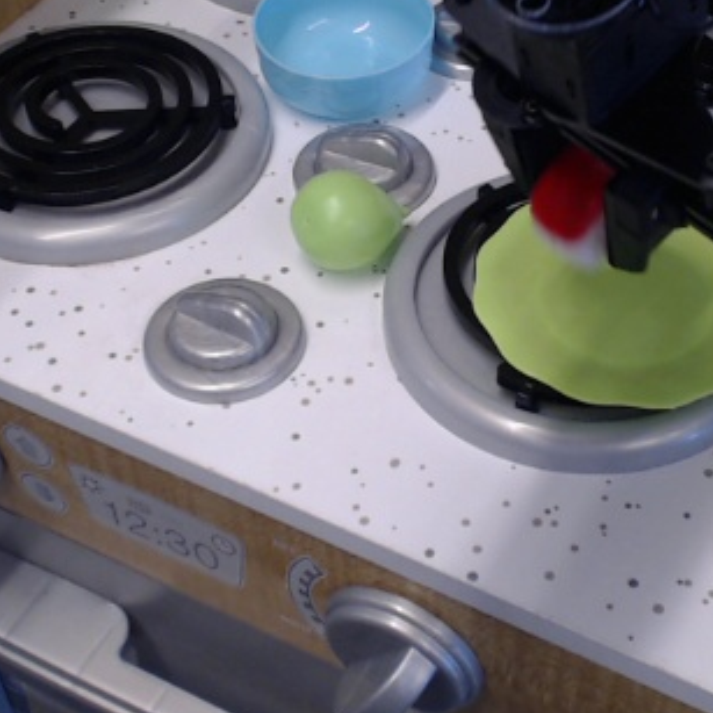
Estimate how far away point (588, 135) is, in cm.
38.8
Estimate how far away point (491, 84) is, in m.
0.40
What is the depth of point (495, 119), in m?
0.41
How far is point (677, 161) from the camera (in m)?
0.36
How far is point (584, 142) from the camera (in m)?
0.39
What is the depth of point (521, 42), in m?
0.36
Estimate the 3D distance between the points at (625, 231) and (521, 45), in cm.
6.2
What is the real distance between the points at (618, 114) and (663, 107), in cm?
1.1
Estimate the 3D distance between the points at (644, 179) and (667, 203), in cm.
1.0
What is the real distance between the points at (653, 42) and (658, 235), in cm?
5.5
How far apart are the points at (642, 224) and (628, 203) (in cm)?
0.7
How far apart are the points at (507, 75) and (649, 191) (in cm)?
5.7
